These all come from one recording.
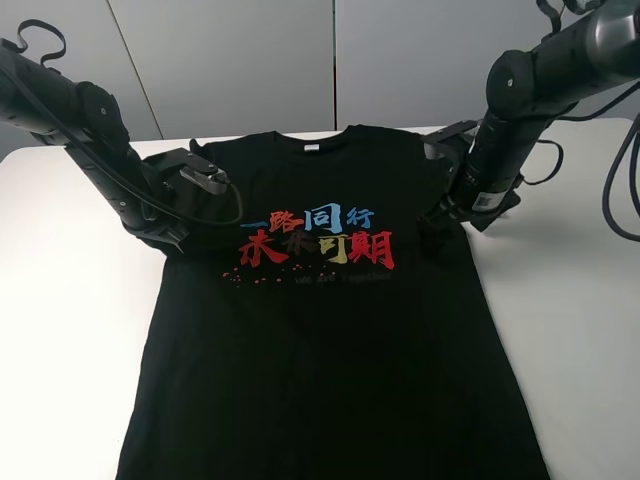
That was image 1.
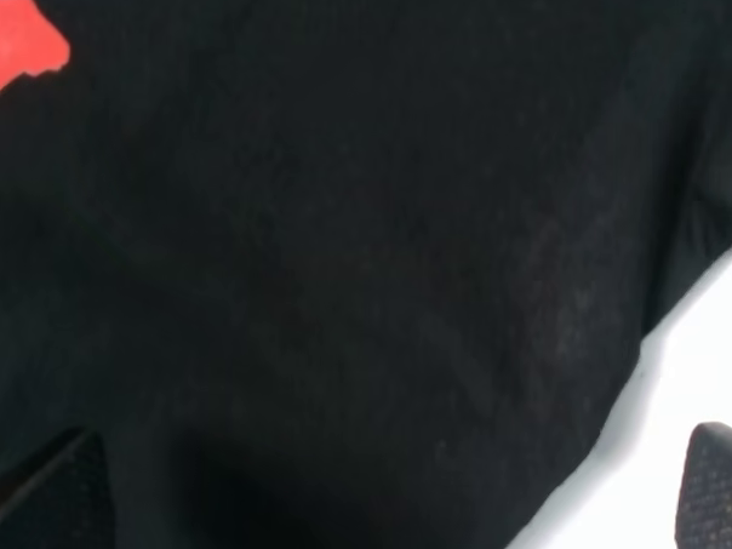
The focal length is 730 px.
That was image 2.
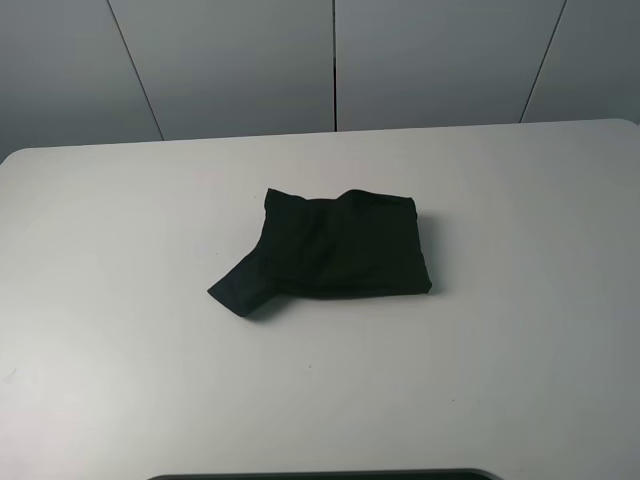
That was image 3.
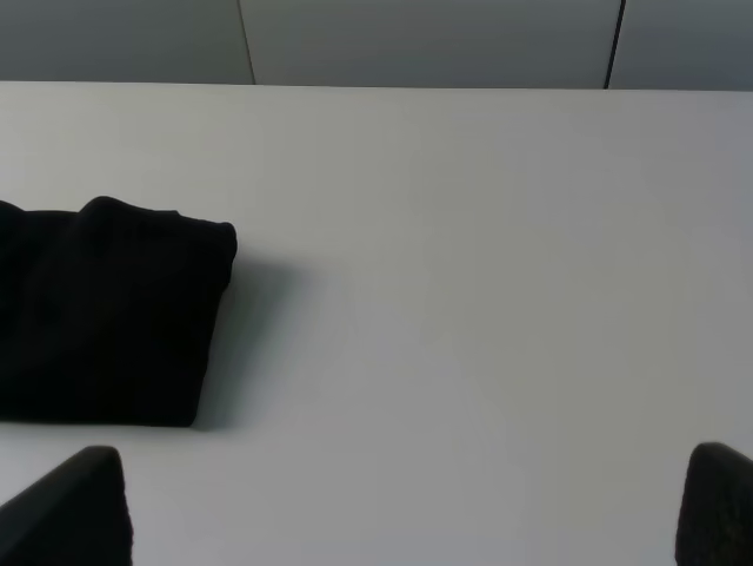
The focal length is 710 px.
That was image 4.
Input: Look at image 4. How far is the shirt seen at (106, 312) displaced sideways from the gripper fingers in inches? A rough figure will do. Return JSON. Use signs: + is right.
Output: {"right_in": -7}
